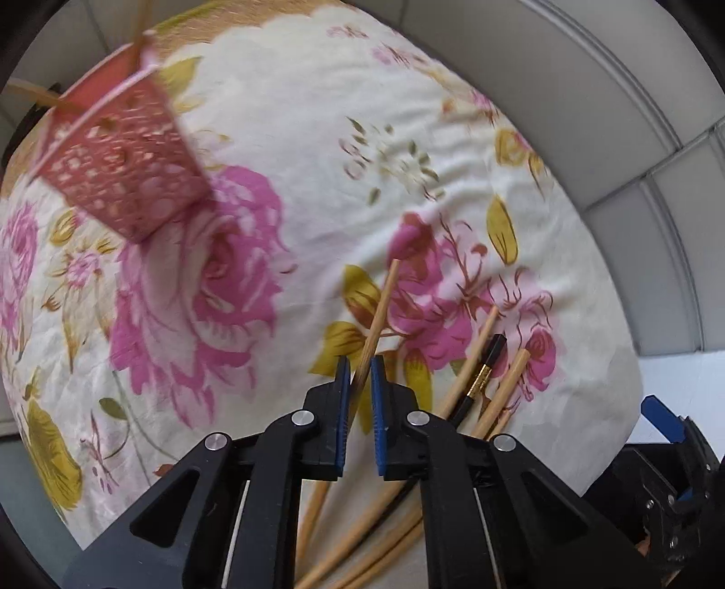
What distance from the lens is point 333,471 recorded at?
6.7 centimetres

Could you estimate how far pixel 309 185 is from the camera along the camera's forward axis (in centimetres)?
15.8

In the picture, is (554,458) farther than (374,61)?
No

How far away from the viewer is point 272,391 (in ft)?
0.438

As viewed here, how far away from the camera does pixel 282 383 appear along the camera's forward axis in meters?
0.135

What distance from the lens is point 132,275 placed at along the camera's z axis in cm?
13.3

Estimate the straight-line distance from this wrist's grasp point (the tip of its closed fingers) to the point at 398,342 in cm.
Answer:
2.7

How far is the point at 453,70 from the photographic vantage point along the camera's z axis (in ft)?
1.762

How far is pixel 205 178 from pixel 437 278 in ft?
0.493

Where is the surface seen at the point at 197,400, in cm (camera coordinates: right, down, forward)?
(-9.1, 5.7, 12.7)

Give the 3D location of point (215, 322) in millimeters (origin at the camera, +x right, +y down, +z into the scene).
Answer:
(-80, 14, 136)

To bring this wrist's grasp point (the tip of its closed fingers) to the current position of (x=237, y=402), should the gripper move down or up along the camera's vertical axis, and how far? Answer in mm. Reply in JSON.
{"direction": "down", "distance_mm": 21}

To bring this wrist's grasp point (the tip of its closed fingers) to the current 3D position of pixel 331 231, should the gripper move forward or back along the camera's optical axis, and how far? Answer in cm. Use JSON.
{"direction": "forward", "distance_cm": 2.3}

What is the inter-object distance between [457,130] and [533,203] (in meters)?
0.081

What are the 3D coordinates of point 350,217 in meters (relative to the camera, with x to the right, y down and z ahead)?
(-0.007, -0.045, 0.156)

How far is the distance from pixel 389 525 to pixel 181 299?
17.9cm

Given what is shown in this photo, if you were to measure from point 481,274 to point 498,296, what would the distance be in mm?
18

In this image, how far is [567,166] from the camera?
446 millimetres

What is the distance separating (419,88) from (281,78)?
0.118 meters

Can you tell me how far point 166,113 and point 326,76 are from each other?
0.154 m

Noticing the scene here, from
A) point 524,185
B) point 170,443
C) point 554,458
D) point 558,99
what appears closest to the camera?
point 170,443

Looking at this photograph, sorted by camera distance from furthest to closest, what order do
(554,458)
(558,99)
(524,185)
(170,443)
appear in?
(558,99)
(524,185)
(554,458)
(170,443)

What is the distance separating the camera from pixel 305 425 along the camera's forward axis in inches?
3.00

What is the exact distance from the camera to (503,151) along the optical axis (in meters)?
0.181

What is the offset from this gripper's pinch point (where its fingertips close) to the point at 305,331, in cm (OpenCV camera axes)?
(-2.9, -1.7, 1.1)

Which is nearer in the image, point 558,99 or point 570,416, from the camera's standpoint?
point 570,416
